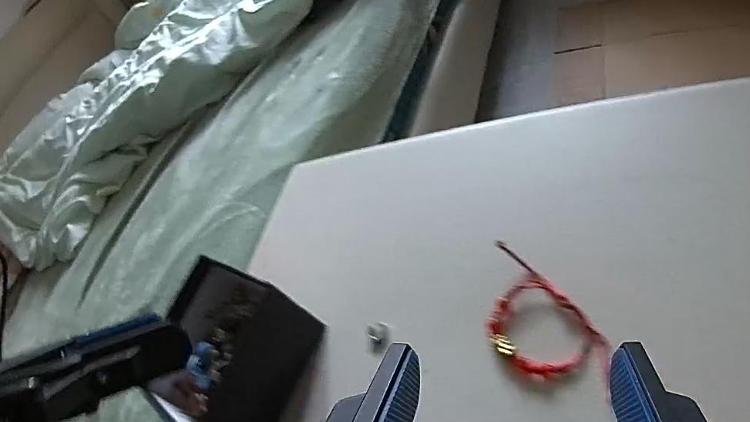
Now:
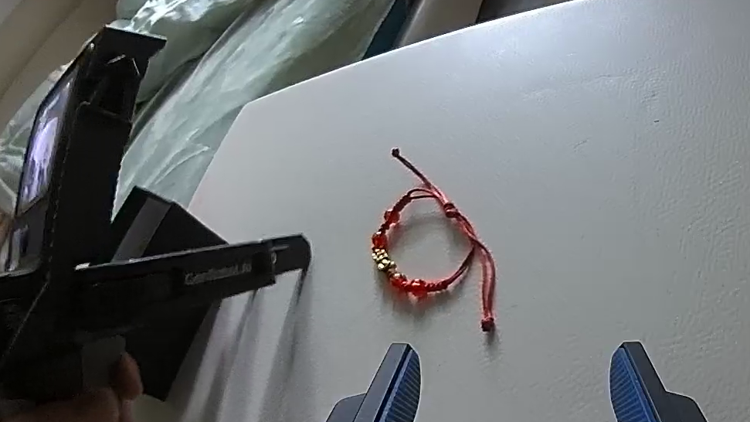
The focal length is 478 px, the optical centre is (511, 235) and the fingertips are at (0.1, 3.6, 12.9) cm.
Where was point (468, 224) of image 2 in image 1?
[580, 314]
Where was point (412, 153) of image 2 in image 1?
[514, 243]
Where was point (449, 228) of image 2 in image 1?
[562, 316]
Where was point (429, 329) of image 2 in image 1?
[557, 404]
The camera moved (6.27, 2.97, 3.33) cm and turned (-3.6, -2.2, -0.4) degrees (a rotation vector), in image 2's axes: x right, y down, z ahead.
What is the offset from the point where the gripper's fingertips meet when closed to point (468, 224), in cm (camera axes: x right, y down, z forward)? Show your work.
Same point in image 1: (580, 314)
Lens distortion: small
Corrected for the turn = (580, 314) rotated by (3.6, 2.2, 0.4) degrees = (598, 284)
Parallax in x = 598 − 468 = 130 px
Pixels from centre = 598 − 511 = 87 px
Depth = (focal length × move right − pixels from centre × move ahead) / parallax = (478 × 6.27 − 87 × 3.33) / 130 = (2997.06 − 289.71) / 130 = 2707.35 / 130 = 20.8 cm
Right of the camera = (x − centre x) × depth / focal length = (468 − 511) × 20.8 / 478 = -1.9 cm
Down from the camera = (y − centre y) × depth / focal length = (224 − 235) × 20.8 / 478 = -0.5 cm
From the fingertips = (right, down, depth) − fingertips = (-1.9, -0.5, 20.8) − (0.1, 3.6, 12.9) = (-2.0, -4.1, 7.9) cm
Is that point where the fingertips would close? no
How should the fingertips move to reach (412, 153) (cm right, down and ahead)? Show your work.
Same point in image 1: (514, 243)
Lens distortion: small
Corrected for the turn = (514, 243) rotated by (3.6, 2.2, 0.4) degrees = (532, 213)
Parallax in x = 532 − 412 = 120 px
Pixels from centre = 532 − 511 = 21 px
Depth = (focal length × move right − pixels from centre × move ahead) / parallax = (478 × 6.27 − 21 × 3.33) / 120 = (2997.06 − 69.93) / 120 = 2927.13 / 120 = 24.4 cm
Right of the camera ≈ -5.2 cm
Down from the camera ≈ -4.3 cm
From the fingertips = (right, down, depth) − fingertips = (-5.2, -4.3, 24.4) − (0.1, 3.6, 12.9) = (-5.3, -7.9, 11.5) cm
Is that point where the fingertips would close? no
